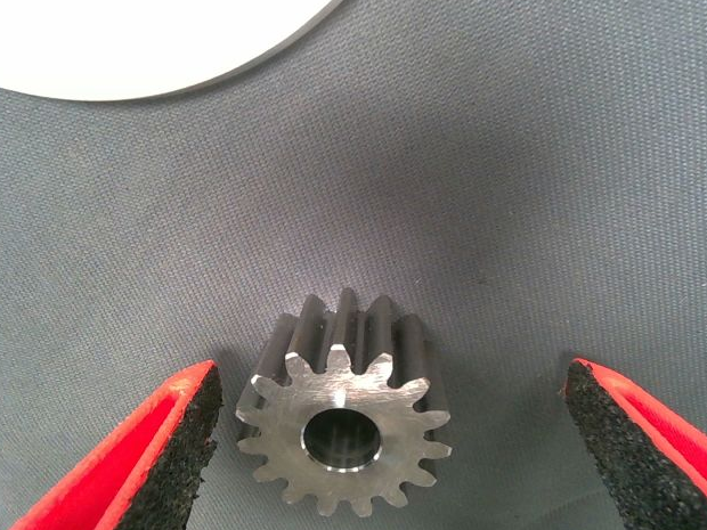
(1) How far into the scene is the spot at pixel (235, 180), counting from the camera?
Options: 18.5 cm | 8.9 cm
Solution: 8.9 cm
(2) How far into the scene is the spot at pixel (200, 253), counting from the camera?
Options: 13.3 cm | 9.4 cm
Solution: 9.4 cm
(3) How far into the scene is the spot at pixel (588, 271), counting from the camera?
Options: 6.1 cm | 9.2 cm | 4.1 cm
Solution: 9.2 cm
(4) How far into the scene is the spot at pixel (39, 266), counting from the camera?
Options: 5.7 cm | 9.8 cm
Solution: 9.8 cm
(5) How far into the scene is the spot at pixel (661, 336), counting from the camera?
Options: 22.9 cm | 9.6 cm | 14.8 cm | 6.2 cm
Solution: 9.6 cm
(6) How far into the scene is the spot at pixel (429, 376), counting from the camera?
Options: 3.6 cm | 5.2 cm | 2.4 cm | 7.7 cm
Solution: 7.7 cm
